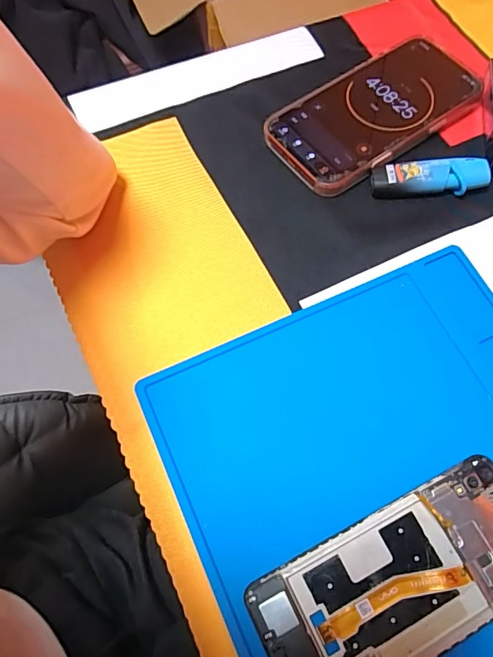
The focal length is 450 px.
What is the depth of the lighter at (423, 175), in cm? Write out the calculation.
Endpoints: (370, 179), (491, 176)
True span: about 8.6 cm
Apparent span = sqrt((491 - 370)^2 + (179 - 176)^2) = 121 px
Distance from the camera = focal length * true span / apparent span = 450 * 8.6 / 121 = 32.0 cm
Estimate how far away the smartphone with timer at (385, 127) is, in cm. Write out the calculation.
Endpoints: (287, 166), (455, 59)
True span: about 15.2 cm
Apparent span = sqrt((455 - 287)^2 + (166 - 59)^2) = 199 px
Distance from the camera = focal length * true span / apparent span = 450 * 15.2 / 199 = 34.4 cm
